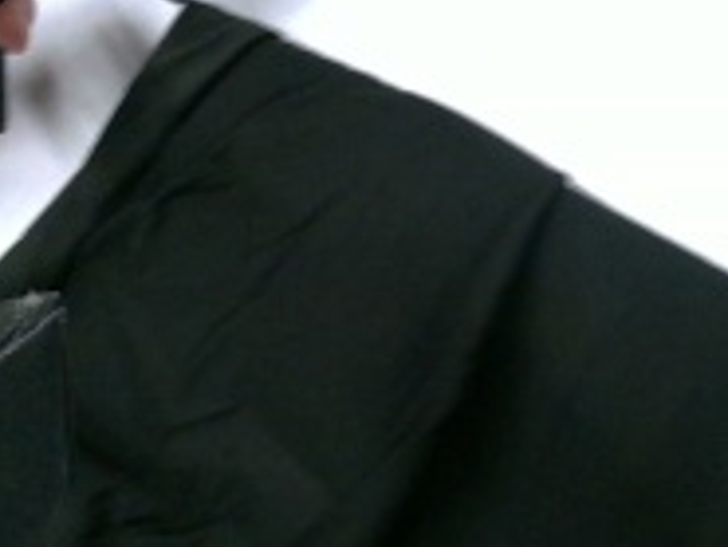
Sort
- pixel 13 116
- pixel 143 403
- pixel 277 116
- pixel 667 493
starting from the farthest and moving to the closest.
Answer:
1. pixel 13 116
2. pixel 277 116
3. pixel 143 403
4. pixel 667 493

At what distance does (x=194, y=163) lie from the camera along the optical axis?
23.7cm

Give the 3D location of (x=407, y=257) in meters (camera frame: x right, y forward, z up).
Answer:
(0.010, 0.198, 0.004)

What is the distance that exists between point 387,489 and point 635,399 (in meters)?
0.053

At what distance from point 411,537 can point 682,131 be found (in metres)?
0.105

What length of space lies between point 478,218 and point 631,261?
0.119 ft

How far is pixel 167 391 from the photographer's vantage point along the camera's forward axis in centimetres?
21.1

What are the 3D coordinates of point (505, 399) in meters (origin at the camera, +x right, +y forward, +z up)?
(0.029, 0.173, -0.026)

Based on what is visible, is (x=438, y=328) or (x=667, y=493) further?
(x=438, y=328)

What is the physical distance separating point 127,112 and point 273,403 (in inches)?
4.16

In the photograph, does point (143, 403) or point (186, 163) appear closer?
point (143, 403)

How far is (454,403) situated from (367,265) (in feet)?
0.137

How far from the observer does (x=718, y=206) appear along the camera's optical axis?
17.5 cm

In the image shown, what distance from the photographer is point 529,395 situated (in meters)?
0.172

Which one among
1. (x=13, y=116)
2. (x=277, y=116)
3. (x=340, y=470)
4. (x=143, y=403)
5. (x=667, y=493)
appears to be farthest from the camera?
(x=13, y=116)

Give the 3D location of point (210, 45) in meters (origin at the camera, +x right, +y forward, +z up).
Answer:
(-0.044, 0.248, 0.066)

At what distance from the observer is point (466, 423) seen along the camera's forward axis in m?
0.174

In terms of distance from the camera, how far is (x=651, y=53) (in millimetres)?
200

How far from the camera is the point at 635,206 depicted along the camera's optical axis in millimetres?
183

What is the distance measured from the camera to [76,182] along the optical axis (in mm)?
247

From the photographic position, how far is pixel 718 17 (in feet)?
0.647

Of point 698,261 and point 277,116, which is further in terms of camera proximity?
point 277,116

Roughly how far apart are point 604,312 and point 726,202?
3.5cm
